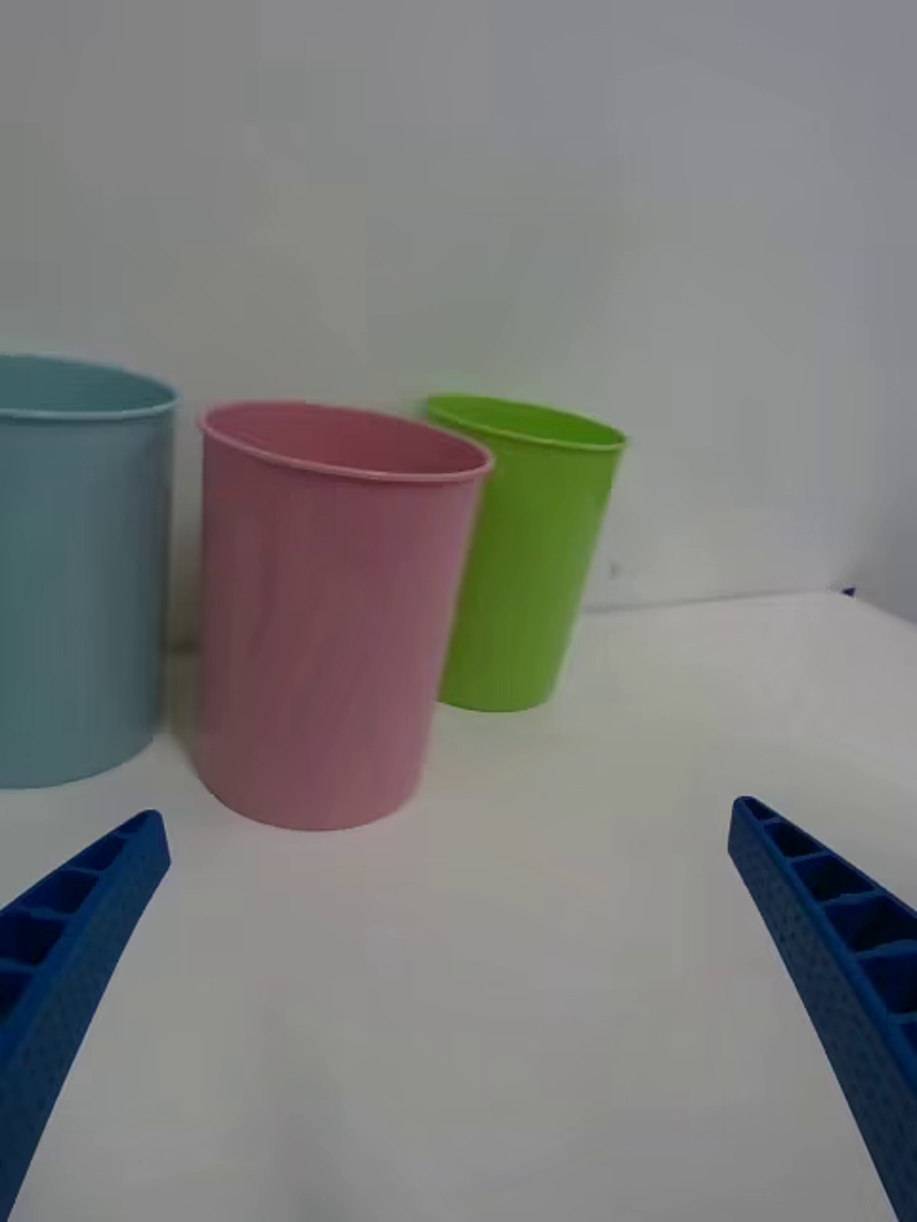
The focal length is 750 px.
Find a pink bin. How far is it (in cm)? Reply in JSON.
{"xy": [329, 606], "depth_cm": 38.2}
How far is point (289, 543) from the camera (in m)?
0.37
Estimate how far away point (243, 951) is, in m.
0.36
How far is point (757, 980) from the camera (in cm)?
38.5
